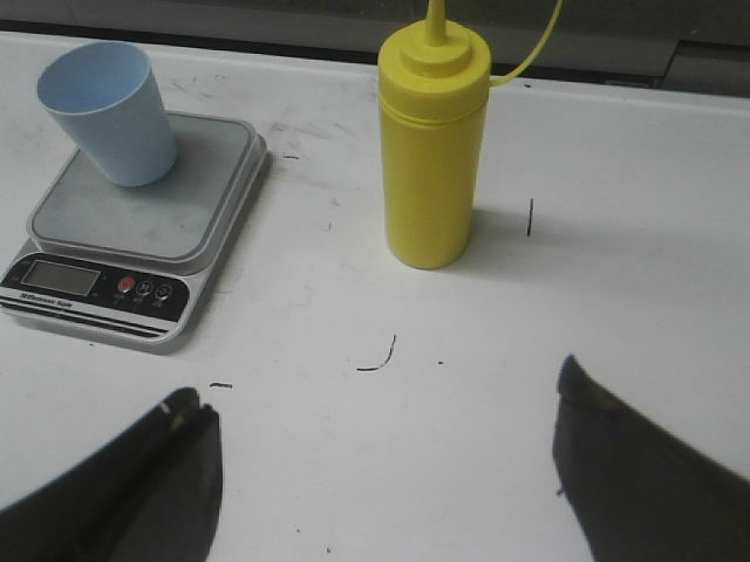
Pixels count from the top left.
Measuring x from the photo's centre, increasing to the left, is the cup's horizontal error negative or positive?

Positive.

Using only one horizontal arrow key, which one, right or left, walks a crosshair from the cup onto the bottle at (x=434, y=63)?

Right.

